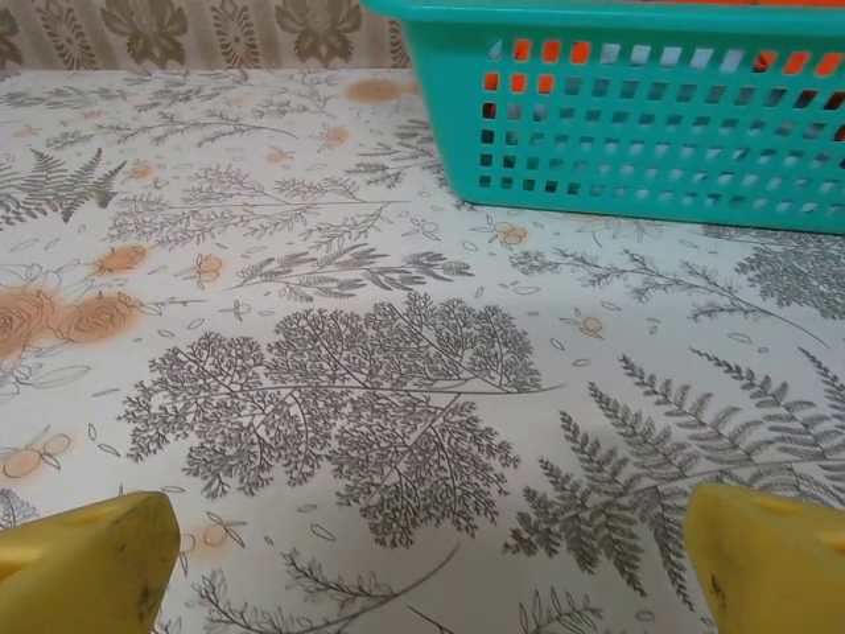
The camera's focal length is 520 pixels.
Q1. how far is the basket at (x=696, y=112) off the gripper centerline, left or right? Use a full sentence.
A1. The arm's lateral step to align the jaws with the basket is 10.6 cm right.

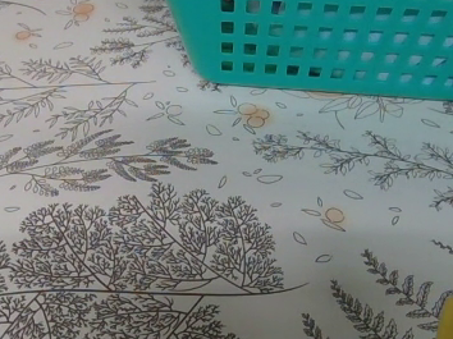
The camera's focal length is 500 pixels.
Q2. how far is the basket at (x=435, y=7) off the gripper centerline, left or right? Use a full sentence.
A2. The arm's lateral step to align the jaws with the basket is 9.9 cm right.

